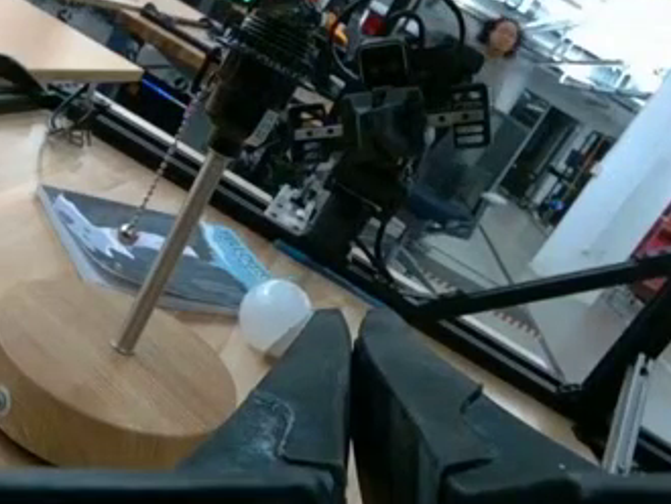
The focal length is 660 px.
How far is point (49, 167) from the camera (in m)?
0.620
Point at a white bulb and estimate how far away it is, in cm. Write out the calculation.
Position in the image: (277, 303)
Edges: (250, 342), (295, 284)
Apparent size = √((295 - 250)² + (342 - 284)²) = 73 px
True size ≈ 5.8 cm
Distance = focal length · true size / apparent size = 660 · 5.8 / 73 = 52.4 cm
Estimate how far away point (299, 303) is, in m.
0.523
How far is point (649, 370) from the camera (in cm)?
72.4
